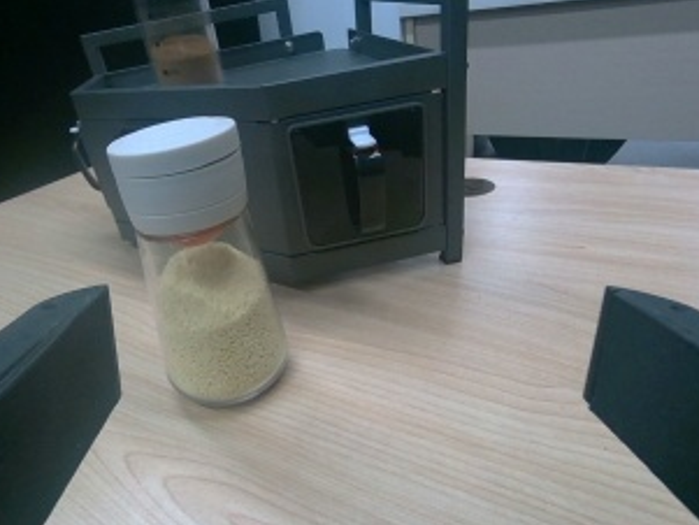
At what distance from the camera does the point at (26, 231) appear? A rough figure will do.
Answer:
Roughly 60 centimetres from the viewpoint.
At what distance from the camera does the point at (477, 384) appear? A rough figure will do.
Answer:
Roughly 29 centimetres from the viewpoint.
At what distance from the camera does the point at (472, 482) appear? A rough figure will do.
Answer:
Roughly 23 centimetres from the viewpoint.
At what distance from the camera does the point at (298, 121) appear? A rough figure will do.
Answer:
Roughly 33 centimetres from the viewpoint.
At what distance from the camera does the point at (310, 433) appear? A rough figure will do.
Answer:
Roughly 26 centimetres from the viewpoint.
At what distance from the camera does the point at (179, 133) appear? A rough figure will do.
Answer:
Roughly 24 centimetres from the viewpoint.
